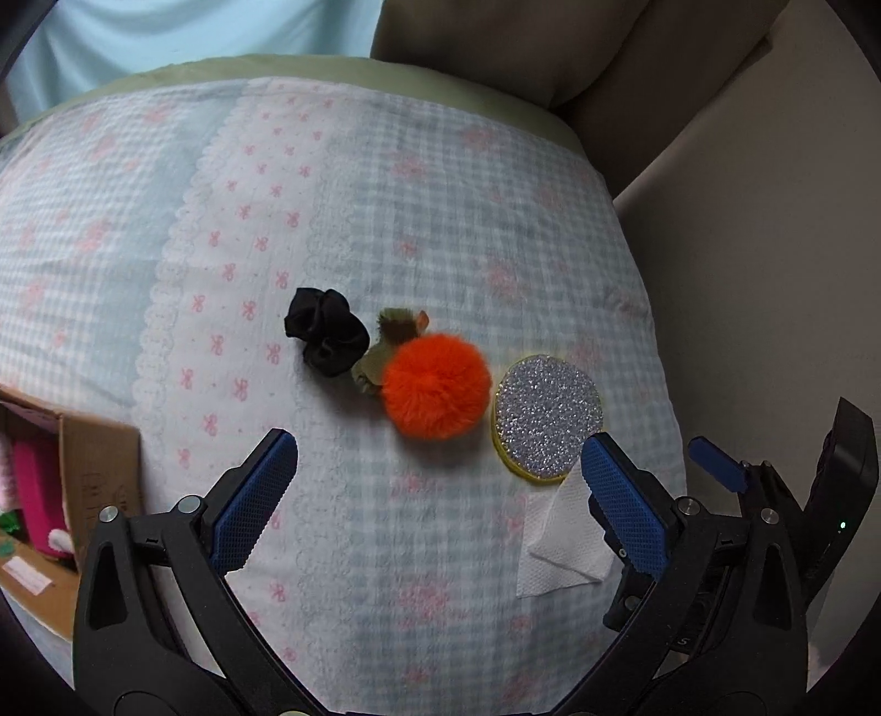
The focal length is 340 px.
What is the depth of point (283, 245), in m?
0.254
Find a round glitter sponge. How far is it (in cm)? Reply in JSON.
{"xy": [545, 419], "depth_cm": 26.3}
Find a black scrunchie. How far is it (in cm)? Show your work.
Pixel: (326, 331)
Endpoints: (304, 343), (350, 311)
Apparent size = sqrt((350 - 304)^2 + (343 - 311)^2) = 56 px
True size ≈ 3.6 cm
Depth = focal length * true size / apparent size = 340 * 3.6 / 56 = 21.9 cm
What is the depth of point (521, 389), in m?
0.267
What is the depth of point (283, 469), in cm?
9.5
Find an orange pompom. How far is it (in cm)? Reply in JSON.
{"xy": [436, 386], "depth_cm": 19.8}
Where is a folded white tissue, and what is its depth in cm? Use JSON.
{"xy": [562, 543], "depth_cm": 23.1}
